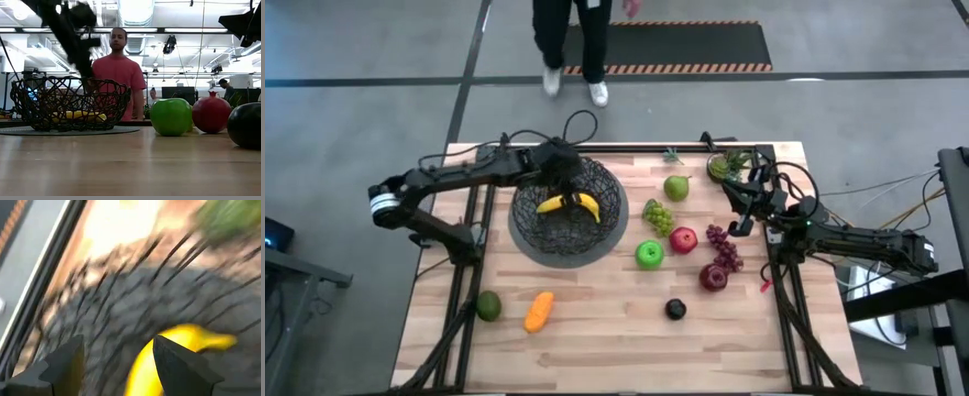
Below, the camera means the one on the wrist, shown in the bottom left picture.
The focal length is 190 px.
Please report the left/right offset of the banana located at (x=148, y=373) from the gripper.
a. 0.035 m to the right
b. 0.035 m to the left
a
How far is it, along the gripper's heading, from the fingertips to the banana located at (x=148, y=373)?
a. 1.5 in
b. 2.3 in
b
